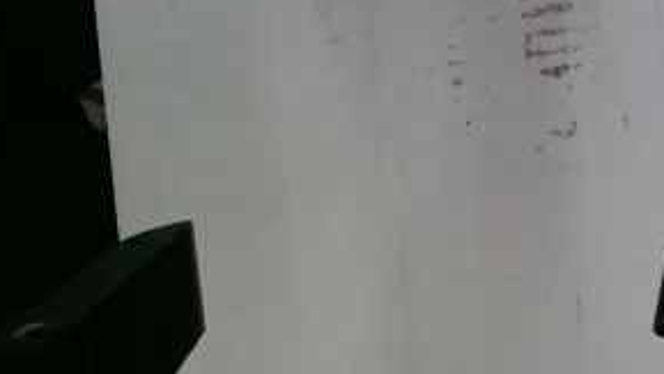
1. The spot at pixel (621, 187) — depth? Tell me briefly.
Maybe 25.7 cm.
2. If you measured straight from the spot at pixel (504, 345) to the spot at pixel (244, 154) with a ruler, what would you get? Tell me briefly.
It's about 17.2 cm.
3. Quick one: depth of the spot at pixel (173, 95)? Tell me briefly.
27.4 cm.
